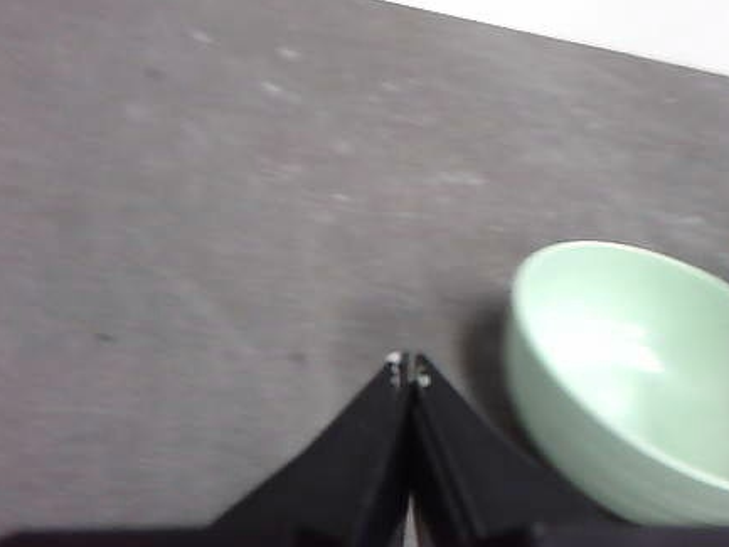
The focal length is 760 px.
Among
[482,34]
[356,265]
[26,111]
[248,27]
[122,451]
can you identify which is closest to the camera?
[122,451]

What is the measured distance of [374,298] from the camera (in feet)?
1.18

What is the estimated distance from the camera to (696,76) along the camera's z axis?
0.84 meters

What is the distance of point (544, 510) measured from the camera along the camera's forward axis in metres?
0.08

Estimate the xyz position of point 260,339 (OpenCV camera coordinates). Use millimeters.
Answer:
(-42, 27, 316)

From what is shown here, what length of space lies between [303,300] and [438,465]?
252mm

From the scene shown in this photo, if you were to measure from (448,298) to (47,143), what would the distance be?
214 mm

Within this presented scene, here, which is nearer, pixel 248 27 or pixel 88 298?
pixel 88 298

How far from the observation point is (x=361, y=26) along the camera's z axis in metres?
0.67

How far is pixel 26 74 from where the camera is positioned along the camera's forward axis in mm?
441

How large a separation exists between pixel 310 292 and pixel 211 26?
12.35 inches

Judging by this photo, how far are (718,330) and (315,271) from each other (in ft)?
0.61

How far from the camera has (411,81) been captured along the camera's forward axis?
599mm

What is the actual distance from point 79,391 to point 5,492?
4.4 centimetres

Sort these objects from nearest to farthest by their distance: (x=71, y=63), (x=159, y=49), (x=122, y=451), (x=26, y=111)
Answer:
(x=122, y=451) → (x=26, y=111) → (x=71, y=63) → (x=159, y=49)

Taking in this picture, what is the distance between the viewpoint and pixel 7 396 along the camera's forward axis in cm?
26.3

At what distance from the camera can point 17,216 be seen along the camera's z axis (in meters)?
0.34

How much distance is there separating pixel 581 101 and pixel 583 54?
150mm

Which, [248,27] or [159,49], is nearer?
[159,49]

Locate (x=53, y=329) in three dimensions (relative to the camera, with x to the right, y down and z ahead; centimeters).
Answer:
(-11.4, 2.0, 29.2)

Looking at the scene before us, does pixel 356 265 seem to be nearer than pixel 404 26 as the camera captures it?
Yes

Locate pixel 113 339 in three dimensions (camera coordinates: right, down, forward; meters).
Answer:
(-0.094, 0.024, 0.295)

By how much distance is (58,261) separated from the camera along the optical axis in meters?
0.32
